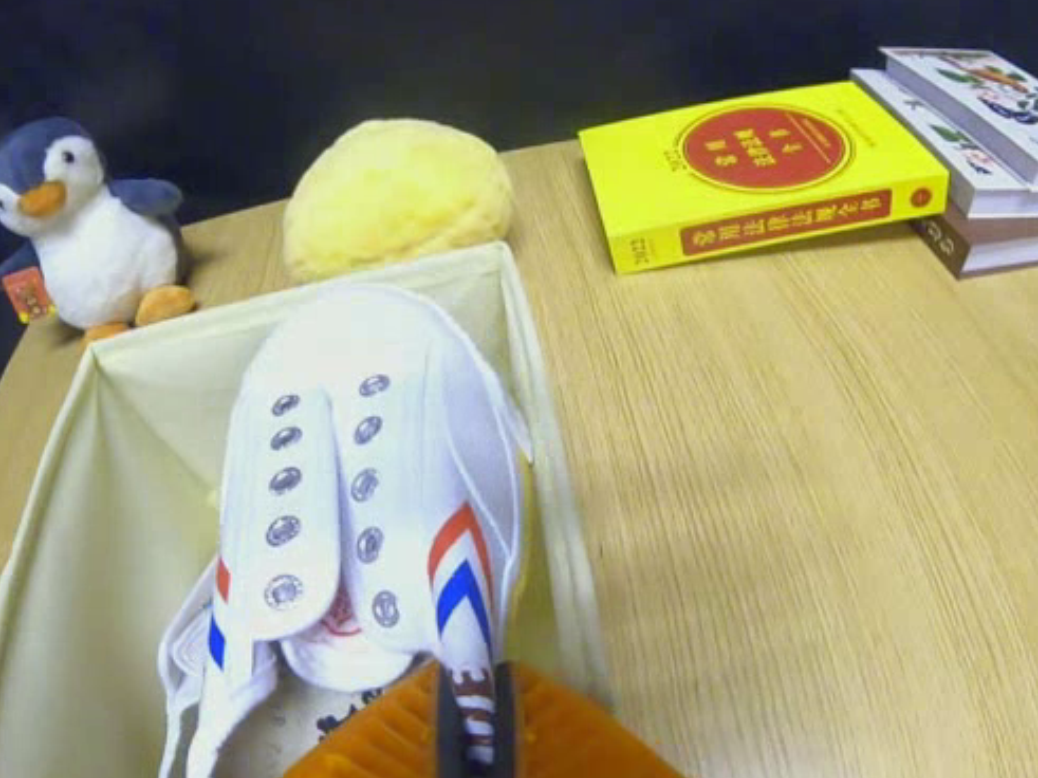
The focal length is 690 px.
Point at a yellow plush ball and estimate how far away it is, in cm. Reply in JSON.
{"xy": [400, 193], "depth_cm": 42.1}
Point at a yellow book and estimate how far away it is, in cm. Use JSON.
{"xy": [749, 172], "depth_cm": 44.9}
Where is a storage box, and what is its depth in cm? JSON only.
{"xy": [119, 527], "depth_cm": 26.8}
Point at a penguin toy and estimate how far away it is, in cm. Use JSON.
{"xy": [100, 225], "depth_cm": 49.5}
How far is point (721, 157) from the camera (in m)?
0.471
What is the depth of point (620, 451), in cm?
36.9
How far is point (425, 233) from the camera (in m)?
0.429
